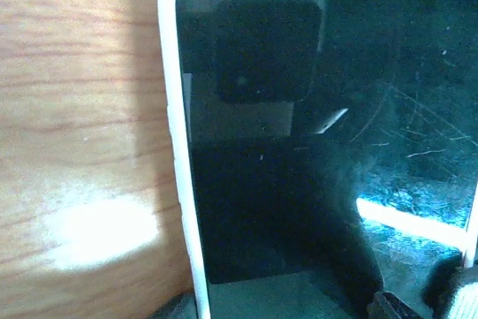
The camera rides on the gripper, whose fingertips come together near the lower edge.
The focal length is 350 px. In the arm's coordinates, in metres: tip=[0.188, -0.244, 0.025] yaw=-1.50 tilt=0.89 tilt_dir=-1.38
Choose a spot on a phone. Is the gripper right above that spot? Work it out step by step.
Phone: at (331, 97)
Spot straight below the gripper: (279, 311)
Gap right in the image ≈ 0.012 m
Gap up in the image ≈ 0.057 m
Image right, in the arm's axes = (cos(yaw), sin(yaw)) = (cos(-1.50), sin(-1.50)) = (0.071, -0.997)
Image up, in the arm's axes = (-sin(yaw), cos(yaw)) = (0.997, 0.071)
Move = gap right × image right + gap up × image up = 0.012 × (0.071, -0.997) + 0.057 × (0.997, 0.071) = (0.058, -0.008) m
Target = tip + move = (0.188, -0.244) + (0.058, -0.008) = (0.246, -0.252) m
Length of the move = √(0.058² + (-0.008)²) = 0.059 m
Lined up (within 0.02 m)? 0.059 ≥ 0.02, so no
